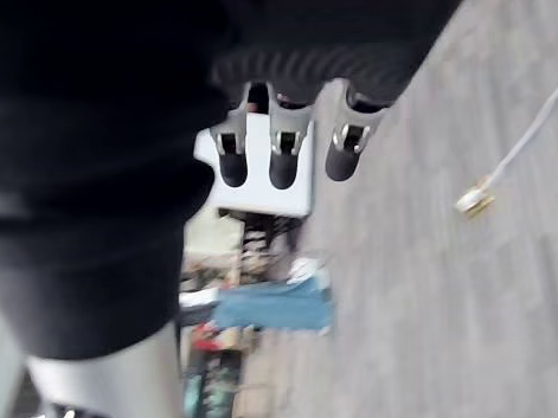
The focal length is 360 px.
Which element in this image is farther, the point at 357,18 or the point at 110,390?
the point at 110,390

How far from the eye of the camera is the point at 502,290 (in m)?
1.098

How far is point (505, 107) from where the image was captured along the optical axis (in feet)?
3.842

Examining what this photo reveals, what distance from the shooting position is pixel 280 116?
0.454 ft

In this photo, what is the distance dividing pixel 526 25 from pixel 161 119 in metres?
1.404

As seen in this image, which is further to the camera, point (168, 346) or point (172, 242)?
point (168, 346)

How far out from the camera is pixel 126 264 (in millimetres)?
111

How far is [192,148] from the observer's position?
0.079 metres

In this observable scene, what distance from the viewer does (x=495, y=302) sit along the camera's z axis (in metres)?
1.122

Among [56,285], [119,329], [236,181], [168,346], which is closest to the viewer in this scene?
[56,285]

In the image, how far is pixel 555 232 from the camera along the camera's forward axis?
36.85 inches

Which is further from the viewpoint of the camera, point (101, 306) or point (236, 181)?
point (236, 181)

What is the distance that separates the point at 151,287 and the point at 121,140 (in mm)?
78

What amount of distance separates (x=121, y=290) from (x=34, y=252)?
0.149ft

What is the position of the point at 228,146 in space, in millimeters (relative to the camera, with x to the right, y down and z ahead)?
(-21, -26, 149)

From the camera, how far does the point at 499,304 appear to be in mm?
1103

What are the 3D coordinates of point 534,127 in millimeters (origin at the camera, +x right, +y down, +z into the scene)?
(731, -232, 1037)

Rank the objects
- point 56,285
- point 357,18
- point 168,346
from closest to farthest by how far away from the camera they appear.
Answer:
point 357,18 < point 56,285 < point 168,346

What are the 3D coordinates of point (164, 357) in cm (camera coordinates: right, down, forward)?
(-5.4, 7.0, 16.4)

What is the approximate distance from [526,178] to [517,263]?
9.94 inches

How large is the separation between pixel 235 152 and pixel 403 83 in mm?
83

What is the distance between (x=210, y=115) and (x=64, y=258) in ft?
0.165

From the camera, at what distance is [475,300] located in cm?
121.2
